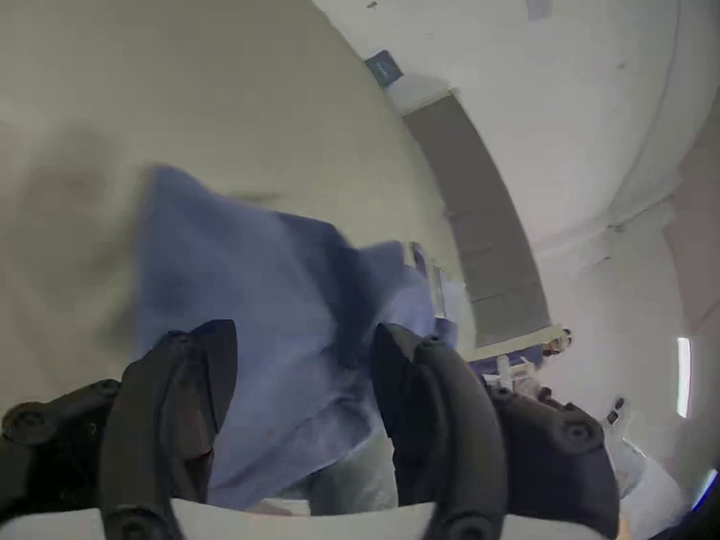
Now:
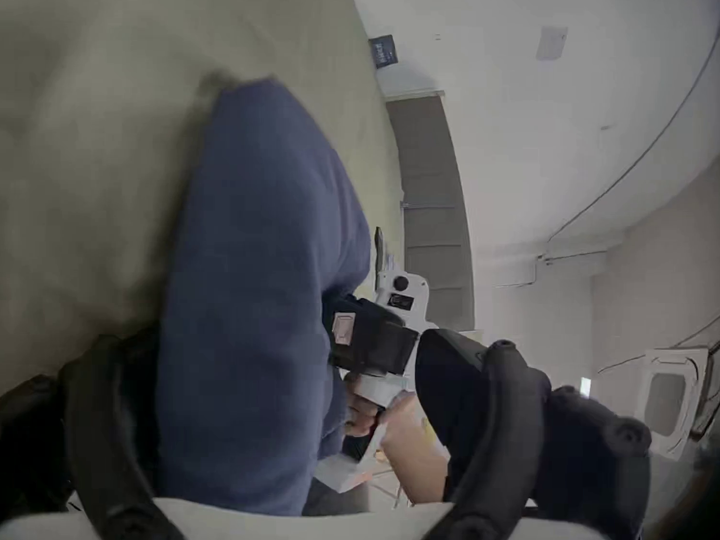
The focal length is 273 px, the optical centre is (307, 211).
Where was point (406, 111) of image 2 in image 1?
[425, 119]
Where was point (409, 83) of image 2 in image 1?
[421, 91]
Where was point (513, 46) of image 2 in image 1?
[505, 19]
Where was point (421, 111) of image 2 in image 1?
[440, 115]
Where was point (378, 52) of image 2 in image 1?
[380, 70]
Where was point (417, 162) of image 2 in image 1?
[450, 167]
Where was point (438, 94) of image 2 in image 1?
[452, 92]
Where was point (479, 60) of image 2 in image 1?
[479, 45]
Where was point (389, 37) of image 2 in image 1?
[385, 53]
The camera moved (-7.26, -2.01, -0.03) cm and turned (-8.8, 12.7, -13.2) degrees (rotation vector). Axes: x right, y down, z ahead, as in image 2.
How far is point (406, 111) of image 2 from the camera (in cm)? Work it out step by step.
Match in image 1: (425, 119)
Lens distortion: too large to triangulate
Depth ≈ 124.5 cm
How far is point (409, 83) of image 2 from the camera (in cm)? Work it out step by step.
Match in image 1: (421, 91)
Lens distortion: too large to triangulate
Depth ≈ 128.1 cm
